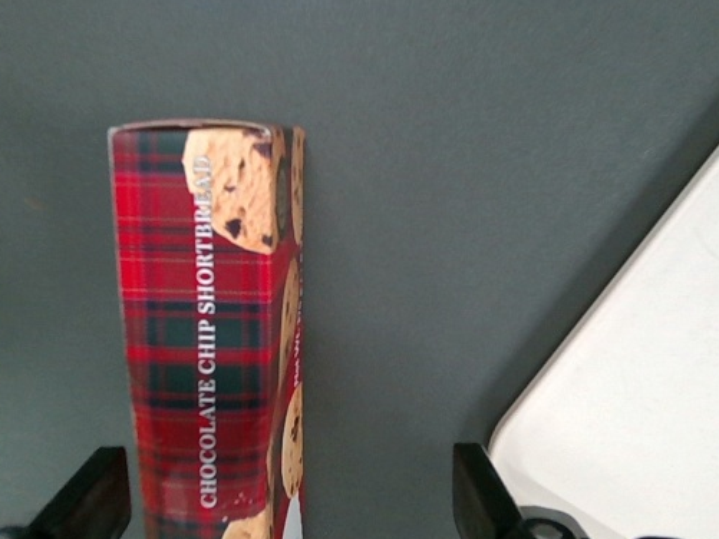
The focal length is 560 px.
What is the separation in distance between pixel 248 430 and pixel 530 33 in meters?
0.175

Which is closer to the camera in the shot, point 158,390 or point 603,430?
point 158,390

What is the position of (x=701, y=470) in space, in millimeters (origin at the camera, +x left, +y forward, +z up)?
(-151, 255, -89)

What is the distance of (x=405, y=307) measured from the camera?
23.7cm

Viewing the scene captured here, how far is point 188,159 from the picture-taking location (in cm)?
12.6

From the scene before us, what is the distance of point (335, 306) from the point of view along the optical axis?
233 mm

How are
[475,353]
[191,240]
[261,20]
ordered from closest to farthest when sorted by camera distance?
[191,240], [261,20], [475,353]

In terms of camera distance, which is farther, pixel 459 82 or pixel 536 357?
pixel 536 357

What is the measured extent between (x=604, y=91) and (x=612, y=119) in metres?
0.012

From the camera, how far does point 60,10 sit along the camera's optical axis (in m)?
0.196

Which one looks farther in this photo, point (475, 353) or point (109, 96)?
point (475, 353)

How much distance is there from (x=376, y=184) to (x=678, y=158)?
121 millimetres

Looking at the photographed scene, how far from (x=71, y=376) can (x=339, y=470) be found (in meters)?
0.125

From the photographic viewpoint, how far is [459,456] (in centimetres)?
13.8

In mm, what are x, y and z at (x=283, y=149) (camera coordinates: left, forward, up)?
(21, 153, 33)

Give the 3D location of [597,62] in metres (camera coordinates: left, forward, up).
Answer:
(-0.091, 0.219, 0.080)

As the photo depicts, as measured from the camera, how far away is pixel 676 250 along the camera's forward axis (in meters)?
0.232

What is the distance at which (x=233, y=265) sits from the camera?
0.437 feet

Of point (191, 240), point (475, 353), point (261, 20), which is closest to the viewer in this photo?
point (191, 240)

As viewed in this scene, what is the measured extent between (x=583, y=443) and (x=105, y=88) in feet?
0.811

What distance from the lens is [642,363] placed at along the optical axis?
24.3 centimetres

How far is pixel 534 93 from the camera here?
220 millimetres

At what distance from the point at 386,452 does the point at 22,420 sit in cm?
16.2
